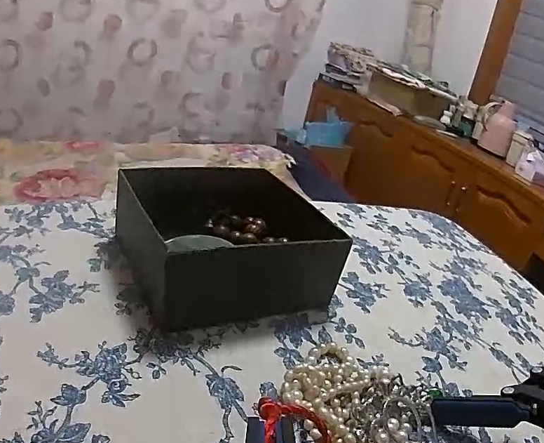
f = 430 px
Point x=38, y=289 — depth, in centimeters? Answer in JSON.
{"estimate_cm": 25.4}
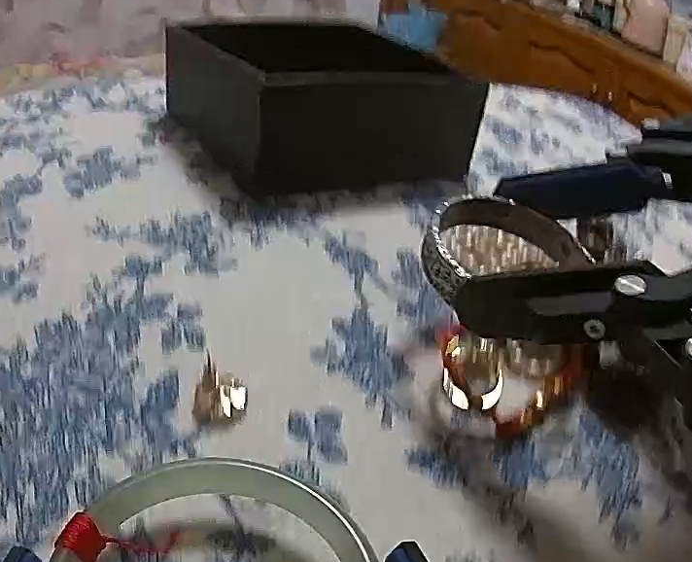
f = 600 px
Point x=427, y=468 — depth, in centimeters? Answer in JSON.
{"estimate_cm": 16.0}
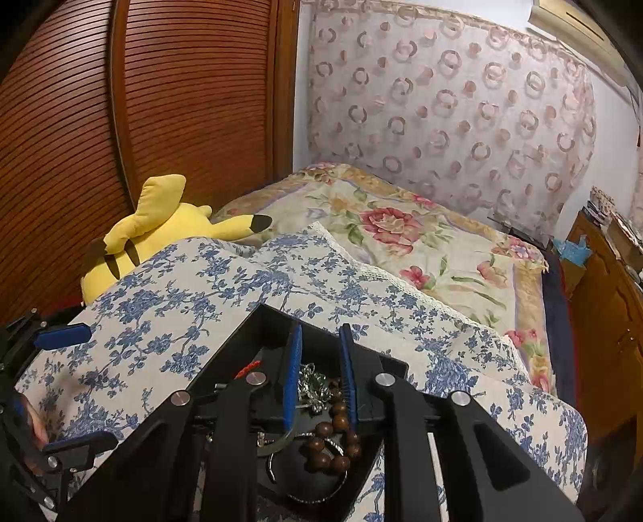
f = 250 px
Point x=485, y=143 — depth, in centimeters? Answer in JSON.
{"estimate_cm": 127.6}
